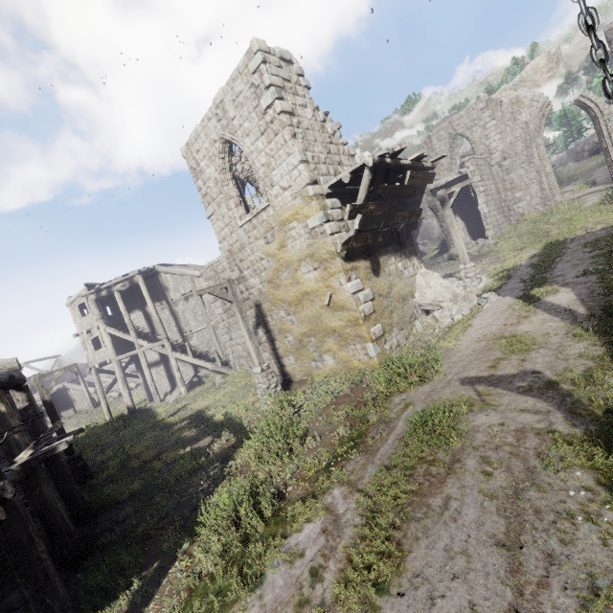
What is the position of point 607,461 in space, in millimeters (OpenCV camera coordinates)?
(3843, 1973, 3910)

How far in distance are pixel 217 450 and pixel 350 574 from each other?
7692 mm

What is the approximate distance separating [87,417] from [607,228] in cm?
3991

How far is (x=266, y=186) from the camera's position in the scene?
438 inches

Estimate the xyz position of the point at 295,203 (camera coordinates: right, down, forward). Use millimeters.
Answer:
(-377, -3522, 10484)

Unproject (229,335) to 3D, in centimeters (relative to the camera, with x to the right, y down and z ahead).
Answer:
(-461, 175, 1833)

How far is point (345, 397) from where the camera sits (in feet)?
30.7

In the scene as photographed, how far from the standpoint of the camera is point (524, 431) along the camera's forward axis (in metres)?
4.90

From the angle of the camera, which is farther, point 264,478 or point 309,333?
point 309,333

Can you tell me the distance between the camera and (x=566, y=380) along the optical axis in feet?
18.4

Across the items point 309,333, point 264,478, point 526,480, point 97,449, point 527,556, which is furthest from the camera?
point 97,449

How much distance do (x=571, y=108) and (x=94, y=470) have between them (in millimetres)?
106267

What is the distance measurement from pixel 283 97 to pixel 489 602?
12.1m

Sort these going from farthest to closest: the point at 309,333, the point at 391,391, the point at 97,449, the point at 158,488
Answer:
the point at 97,449 → the point at 309,333 → the point at 158,488 → the point at 391,391

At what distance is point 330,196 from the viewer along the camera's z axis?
1055 cm

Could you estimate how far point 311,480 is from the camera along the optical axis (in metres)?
6.34

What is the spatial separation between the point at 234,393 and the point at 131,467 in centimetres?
584

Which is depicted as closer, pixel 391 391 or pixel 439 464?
pixel 439 464

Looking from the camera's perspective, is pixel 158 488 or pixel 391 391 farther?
pixel 158 488

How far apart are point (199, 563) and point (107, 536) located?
142 inches

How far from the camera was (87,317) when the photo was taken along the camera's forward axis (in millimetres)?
23844

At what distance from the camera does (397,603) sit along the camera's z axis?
3.32 m

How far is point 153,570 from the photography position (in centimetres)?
593
